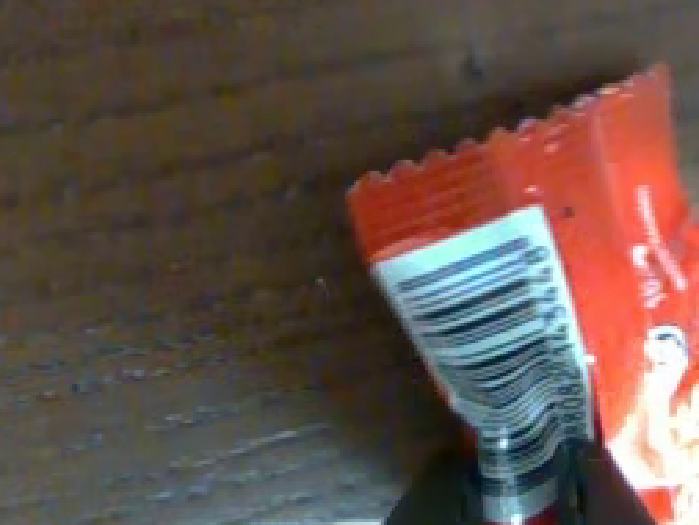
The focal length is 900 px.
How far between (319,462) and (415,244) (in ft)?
0.094

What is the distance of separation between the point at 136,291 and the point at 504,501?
0.039 metres

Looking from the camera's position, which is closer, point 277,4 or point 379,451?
point 277,4

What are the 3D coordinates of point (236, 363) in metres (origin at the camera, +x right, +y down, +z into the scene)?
(-0.010, 0.009, 0.089)

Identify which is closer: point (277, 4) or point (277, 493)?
point (277, 4)

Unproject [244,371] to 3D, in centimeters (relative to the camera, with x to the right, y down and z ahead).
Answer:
(-0.9, 1.0, 8.9)

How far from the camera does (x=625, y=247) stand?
0.274ft

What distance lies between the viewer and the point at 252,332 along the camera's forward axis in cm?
8.8

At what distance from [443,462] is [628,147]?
3.6cm

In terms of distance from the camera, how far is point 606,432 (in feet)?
0.291

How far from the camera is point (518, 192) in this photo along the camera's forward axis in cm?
7.7

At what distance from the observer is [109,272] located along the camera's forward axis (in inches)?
3.25

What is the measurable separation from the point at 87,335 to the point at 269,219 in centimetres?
1.9

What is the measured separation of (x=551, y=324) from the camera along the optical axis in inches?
3.23

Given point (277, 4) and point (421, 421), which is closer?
point (277, 4)

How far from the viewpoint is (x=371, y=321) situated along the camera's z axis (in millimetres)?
90

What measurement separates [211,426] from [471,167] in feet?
0.118

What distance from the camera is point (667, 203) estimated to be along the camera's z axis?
0.278ft

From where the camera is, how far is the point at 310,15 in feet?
0.251

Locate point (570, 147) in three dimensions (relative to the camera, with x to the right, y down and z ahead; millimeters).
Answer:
(20, -10, 78)
